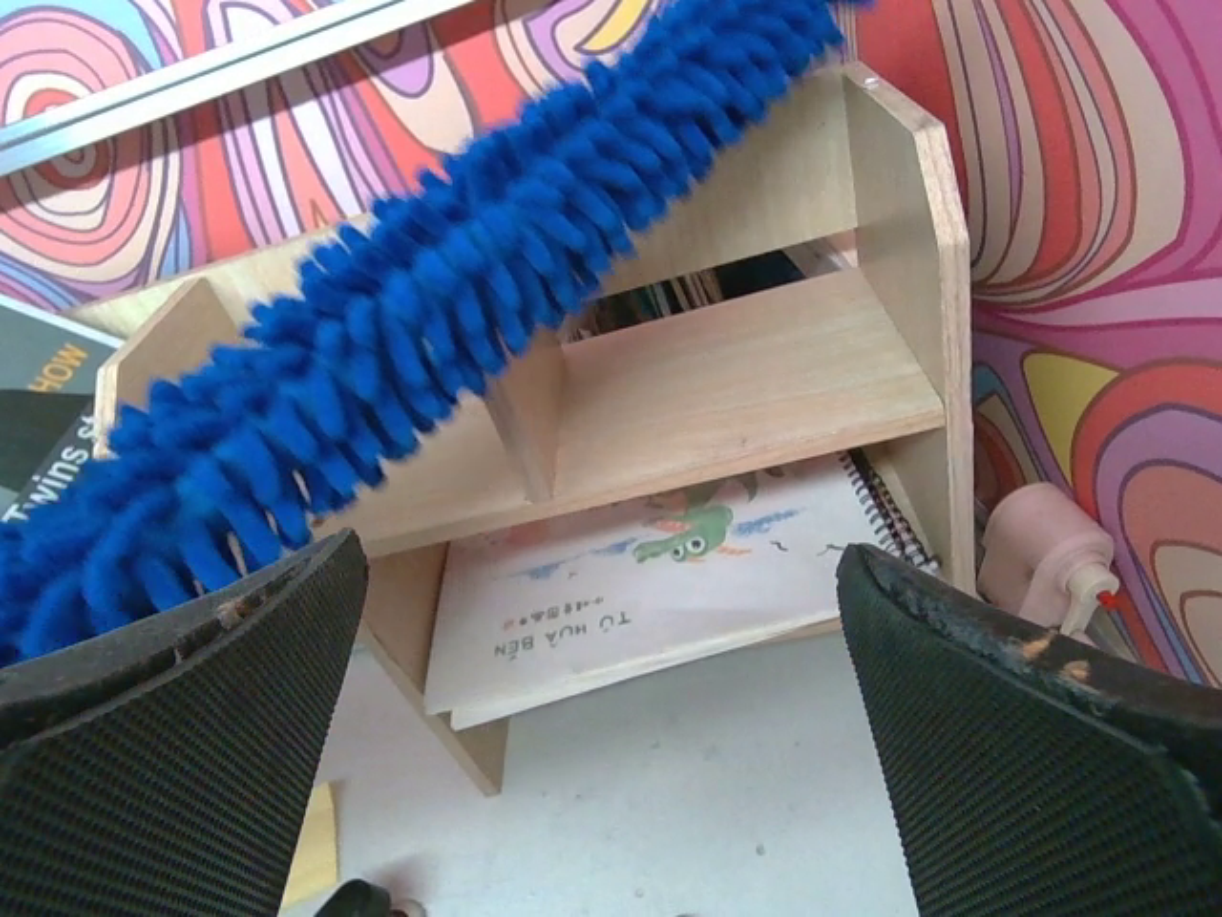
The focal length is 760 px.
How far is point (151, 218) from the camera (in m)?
0.677
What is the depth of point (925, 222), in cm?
29.0
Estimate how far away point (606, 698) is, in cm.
56.6
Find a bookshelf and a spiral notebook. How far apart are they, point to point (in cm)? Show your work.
Bookshelf: pixel (837, 362), depth ≈ 37.4 cm
Spiral notebook: pixel (566, 606), depth ≈ 45.8 cm
Gap across the image ≈ 19.5 cm
Depth gap = 45.8 - 37.4 = 8.4 cm
Distance = √(gap across the image² + depth gap²) = √(19.5² + 8.4²) = 21.2 cm
